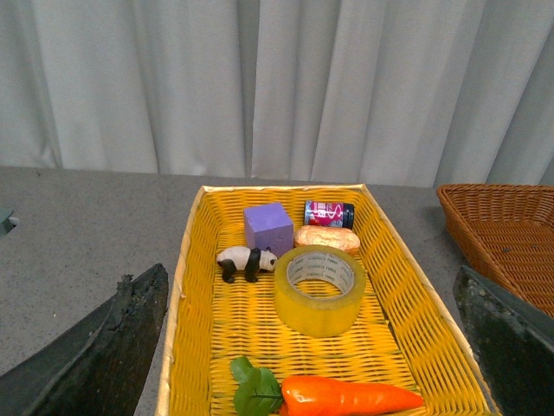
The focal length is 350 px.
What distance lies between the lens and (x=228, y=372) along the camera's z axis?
35.6 centimetres

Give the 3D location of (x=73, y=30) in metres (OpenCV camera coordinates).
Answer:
(-0.341, -0.306, 0.573)

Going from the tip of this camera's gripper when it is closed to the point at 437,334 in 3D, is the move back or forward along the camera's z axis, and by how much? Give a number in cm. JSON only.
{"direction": "forward", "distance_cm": 25.4}

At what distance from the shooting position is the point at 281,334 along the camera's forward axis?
0.41m

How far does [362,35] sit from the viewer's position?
0.56 metres

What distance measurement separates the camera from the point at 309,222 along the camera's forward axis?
54.0 centimetres

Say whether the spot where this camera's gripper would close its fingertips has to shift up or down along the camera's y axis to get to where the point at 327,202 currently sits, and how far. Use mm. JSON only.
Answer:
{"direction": "up", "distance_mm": 37}

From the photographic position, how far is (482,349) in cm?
8.7

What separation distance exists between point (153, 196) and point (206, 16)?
0.33 meters

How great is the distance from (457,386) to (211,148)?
558mm

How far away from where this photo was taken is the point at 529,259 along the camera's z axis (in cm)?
53.3

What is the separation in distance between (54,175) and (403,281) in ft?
2.27

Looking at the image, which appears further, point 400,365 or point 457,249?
point 457,249

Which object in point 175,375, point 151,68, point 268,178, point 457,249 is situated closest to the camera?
point 175,375

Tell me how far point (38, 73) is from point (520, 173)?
0.97 m

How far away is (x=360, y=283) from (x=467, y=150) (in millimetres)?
473

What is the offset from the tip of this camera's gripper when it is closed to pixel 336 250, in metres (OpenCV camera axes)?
(0.068, 0.030, 0.354)

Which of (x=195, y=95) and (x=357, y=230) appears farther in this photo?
(x=195, y=95)

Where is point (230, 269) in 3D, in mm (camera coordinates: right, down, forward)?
(-60, 74, 455)

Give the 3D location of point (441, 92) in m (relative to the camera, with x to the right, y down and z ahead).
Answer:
(0.299, -0.220, 0.624)

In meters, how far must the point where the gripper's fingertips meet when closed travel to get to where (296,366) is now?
0.30

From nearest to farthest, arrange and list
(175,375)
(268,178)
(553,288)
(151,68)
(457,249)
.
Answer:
1. (175,375)
2. (553,288)
3. (457,249)
4. (151,68)
5. (268,178)

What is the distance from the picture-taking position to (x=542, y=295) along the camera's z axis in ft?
1.53

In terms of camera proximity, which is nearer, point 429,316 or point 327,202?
point 429,316

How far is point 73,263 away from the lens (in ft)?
1.62

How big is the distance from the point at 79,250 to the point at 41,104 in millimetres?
345

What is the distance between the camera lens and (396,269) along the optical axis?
44.7 centimetres
